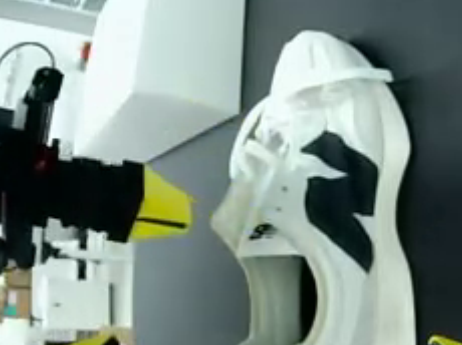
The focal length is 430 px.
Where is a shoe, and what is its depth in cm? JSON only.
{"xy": [324, 147], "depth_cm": 29.3}
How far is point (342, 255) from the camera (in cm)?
26.2
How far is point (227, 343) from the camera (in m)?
0.489
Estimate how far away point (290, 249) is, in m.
0.270
